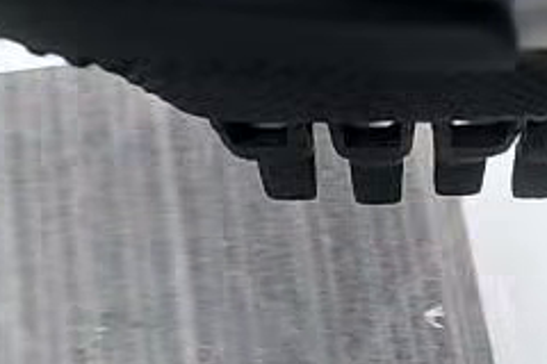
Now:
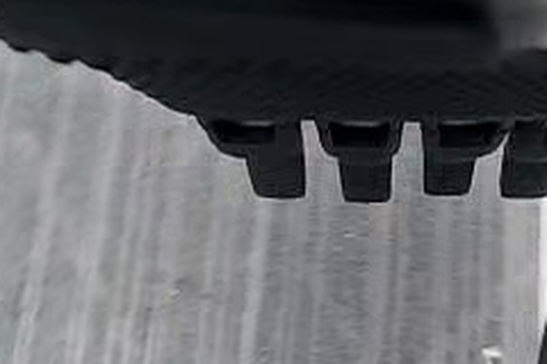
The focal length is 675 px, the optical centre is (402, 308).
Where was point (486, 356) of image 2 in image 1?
[429, 317]
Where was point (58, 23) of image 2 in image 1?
on the gripper
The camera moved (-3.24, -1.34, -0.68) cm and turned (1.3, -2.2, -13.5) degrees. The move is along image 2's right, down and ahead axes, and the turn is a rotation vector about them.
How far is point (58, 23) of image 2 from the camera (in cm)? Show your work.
Same point in image 1: it moves with the camera, so can't triangulate
Estimated depth ~ 5.8 cm
